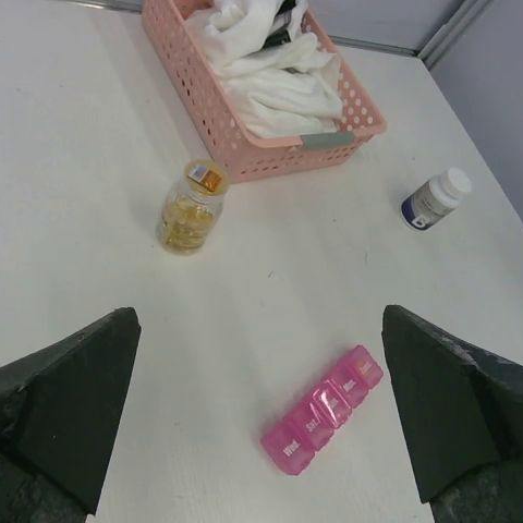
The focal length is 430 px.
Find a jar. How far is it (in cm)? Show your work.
Pixel: (194, 204)
Endpoints: (168, 194), (216, 219)
Span in pixels = √((216 - 168)² + (219 - 194)²) = 54 px
True span ≈ 4.7 cm
Depth = focal length · true span / span in pixels = 430 · 4.7 / 54 = 37.4 cm
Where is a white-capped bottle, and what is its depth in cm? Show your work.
Pixel: (438, 196)
Endpoints: (407, 221), (466, 175)
Span in pixels = √((466 - 407)² + (221 - 175)²) = 75 px
True span ≈ 9.1 cm
Depth = focal length · true span / span in pixels = 430 · 9.1 / 75 = 52.2 cm
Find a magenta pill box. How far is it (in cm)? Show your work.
Pixel: (307, 427)
Endpoints: (307, 393), (339, 425)
Span in pixels = √((339 - 307)² + (425 - 393)²) = 45 px
True span ≈ 4.0 cm
Depth = focal length · true span / span in pixels = 430 · 4.0 / 45 = 38.2 cm
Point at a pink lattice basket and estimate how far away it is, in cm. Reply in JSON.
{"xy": [250, 157], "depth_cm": 44.0}
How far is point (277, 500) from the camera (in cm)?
34.9
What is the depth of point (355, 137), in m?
0.48
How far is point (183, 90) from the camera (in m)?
0.50
